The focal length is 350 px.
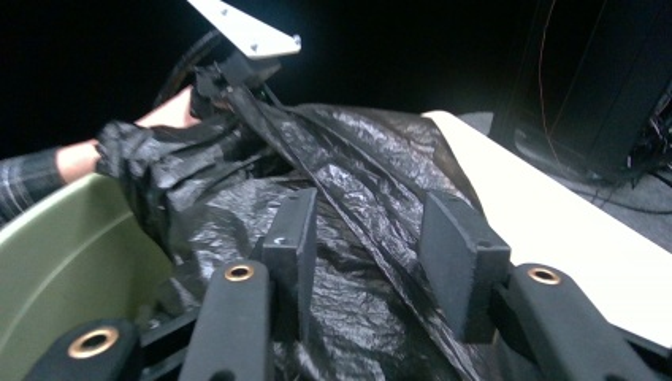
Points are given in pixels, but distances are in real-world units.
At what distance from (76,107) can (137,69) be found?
21.9 cm

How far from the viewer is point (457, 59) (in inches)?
56.60

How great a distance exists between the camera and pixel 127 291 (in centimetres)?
21.6

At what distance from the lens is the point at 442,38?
135.1 centimetres

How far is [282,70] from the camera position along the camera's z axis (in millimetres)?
1195

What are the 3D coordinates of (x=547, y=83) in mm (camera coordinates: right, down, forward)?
(888, -448, 1433)

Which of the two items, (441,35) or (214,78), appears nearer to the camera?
(214,78)

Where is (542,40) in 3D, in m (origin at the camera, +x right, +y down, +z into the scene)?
(0.822, -0.594, 1.357)

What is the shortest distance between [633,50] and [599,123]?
0.279m

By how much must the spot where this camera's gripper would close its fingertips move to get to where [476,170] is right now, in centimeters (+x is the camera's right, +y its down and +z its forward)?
(20.1, -3.6, 40.0)

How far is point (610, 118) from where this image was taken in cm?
133.2

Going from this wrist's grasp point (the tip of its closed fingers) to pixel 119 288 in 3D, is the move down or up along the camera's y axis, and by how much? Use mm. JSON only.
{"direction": "down", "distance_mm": 54}

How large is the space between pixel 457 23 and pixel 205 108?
1.339 meters

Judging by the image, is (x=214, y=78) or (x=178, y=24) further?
(x=178, y=24)

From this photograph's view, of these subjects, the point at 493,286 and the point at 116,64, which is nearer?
the point at 493,286

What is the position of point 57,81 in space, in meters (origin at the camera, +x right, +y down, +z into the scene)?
(-0.798, -0.312, 0.982)

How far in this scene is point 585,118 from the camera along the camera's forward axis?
139.3cm

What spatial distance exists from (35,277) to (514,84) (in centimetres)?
164.7

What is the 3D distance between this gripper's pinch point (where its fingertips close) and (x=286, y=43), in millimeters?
221

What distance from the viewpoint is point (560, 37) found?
132.7 centimetres

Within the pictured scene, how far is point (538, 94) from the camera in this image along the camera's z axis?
58.31 inches

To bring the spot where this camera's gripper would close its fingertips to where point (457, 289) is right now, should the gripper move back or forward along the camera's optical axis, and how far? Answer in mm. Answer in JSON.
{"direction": "back", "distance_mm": 36}

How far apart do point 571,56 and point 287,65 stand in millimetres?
1096

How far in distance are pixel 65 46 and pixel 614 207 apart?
2002 mm

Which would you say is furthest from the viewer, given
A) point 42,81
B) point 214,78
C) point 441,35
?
point 441,35

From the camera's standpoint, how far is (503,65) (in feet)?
4.989

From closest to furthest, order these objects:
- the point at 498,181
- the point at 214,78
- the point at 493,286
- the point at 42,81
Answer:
the point at 493,286 < the point at 214,78 < the point at 498,181 < the point at 42,81
